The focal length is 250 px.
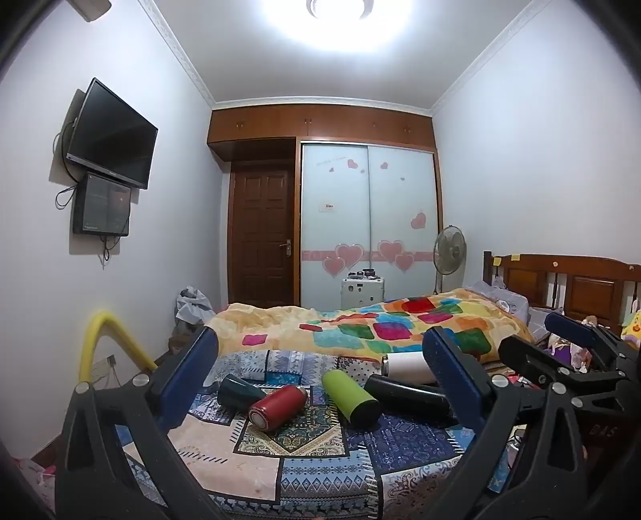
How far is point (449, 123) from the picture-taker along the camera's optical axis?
2025 mm

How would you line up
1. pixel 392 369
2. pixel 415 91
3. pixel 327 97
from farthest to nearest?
pixel 327 97, pixel 415 91, pixel 392 369

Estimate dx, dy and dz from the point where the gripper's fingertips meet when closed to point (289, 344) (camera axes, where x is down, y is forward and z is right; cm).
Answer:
(25.7, 66.0, -11.0)

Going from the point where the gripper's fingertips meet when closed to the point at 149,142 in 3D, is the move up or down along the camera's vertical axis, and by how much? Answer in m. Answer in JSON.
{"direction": "up", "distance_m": 0.777}

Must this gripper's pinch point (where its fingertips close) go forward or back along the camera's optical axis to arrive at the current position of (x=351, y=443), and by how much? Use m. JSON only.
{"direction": "forward", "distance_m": 0.193}

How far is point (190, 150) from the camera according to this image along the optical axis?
6.288ft

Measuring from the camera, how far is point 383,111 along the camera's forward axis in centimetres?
235.9

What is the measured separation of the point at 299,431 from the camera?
36.0cm

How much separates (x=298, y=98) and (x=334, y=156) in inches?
31.81

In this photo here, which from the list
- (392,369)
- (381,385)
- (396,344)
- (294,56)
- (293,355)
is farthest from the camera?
(294,56)

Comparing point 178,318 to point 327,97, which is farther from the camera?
point 327,97

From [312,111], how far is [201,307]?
2.227 metres

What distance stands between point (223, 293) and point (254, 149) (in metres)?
1.810

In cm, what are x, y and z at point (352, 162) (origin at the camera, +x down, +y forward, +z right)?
(-98.2, 239.6, 31.5)

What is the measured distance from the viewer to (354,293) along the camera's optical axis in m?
2.033

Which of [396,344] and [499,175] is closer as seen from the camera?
[396,344]

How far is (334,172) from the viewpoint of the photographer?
239.5 cm

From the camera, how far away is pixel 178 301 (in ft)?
5.690

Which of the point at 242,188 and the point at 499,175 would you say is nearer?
the point at 499,175

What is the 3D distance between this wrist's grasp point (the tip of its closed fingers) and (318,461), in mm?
313

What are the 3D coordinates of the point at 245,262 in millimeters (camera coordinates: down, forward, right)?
(54, 2961, -947)

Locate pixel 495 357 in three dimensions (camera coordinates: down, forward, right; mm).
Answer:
(419, 785, 734)

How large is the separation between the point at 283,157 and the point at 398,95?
1561 millimetres

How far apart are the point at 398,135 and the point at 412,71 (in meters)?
0.808

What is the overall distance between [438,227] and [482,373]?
2674 mm

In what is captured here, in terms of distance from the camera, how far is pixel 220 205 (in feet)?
9.476

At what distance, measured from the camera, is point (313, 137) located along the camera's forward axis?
233.0cm
